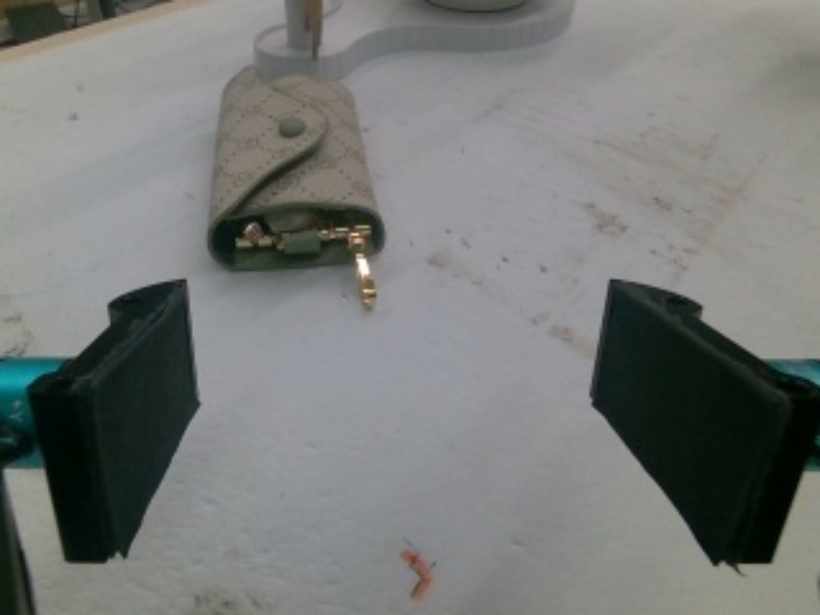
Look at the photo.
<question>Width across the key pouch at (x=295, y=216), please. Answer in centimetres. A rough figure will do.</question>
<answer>Approx. 6 cm.</answer>
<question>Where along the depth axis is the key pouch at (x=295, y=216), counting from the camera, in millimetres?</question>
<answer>Approx. 195 mm.</answer>
